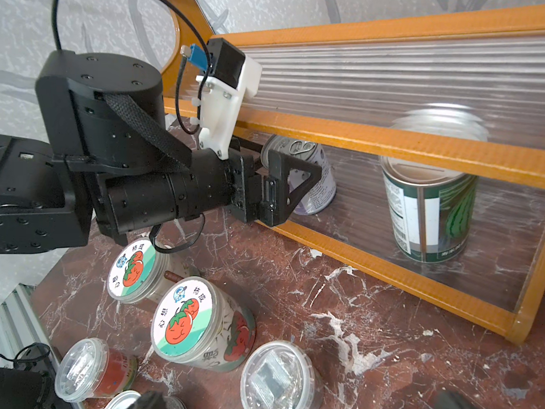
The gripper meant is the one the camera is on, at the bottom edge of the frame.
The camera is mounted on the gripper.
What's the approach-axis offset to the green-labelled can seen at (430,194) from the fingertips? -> 14cm.
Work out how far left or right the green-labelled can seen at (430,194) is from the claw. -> Right by 10cm.
